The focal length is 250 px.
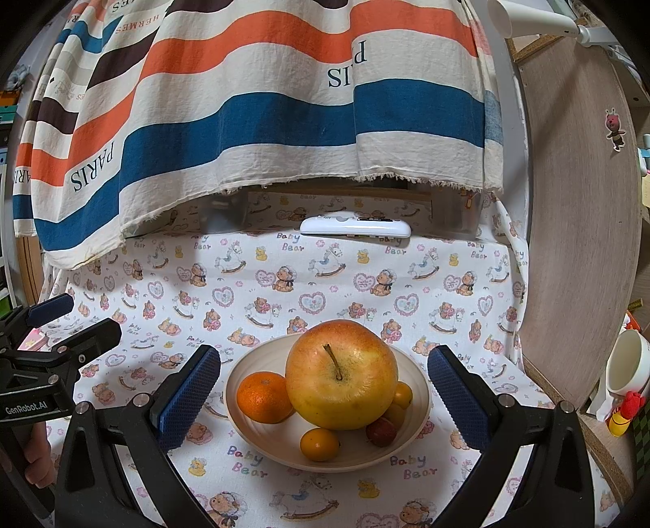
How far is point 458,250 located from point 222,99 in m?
0.369

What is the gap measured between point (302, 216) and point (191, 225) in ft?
0.692

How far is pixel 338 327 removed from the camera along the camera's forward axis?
7.07 inches

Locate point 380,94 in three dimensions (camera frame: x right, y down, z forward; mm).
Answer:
(61, -195, 216)

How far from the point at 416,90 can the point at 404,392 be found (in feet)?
1.005

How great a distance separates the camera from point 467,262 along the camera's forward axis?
12.49 inches

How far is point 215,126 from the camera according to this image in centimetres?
25.1

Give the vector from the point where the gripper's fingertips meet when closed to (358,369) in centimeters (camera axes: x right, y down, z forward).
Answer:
(2.2, 2.8, 3.0)

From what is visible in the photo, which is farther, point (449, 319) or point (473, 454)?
point (449, 319)

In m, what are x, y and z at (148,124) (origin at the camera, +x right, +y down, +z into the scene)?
(-0.205, -0.174, 0.196)

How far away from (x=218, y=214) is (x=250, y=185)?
107mm

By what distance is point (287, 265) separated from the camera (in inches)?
12.79

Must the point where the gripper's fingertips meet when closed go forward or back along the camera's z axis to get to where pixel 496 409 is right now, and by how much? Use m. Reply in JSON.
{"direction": "back", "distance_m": 0.072}

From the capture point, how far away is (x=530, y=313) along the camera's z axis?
0.276 meters

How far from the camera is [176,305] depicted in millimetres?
352

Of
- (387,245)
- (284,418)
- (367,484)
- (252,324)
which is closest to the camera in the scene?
(367,484)

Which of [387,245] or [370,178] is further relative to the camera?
[387,245]

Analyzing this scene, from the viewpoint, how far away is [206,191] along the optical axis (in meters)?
0.287

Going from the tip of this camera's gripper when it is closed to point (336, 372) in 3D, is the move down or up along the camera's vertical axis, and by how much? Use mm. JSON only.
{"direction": "down", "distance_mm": 31}

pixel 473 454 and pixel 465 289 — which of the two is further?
pixel 465 289

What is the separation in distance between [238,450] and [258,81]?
369 mm

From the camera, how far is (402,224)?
0.962 feet

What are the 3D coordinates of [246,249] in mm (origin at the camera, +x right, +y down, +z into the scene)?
(-104, -32, 321)

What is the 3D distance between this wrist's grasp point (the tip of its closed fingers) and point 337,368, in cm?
4.2

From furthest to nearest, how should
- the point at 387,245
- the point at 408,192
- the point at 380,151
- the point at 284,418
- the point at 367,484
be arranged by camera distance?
the point at 408,192 → the point at 387,245 → the point at 380,151 → the point at 284,418 → the point at 367,484

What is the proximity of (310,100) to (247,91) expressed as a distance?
4.12 inches

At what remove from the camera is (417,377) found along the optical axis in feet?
0.749
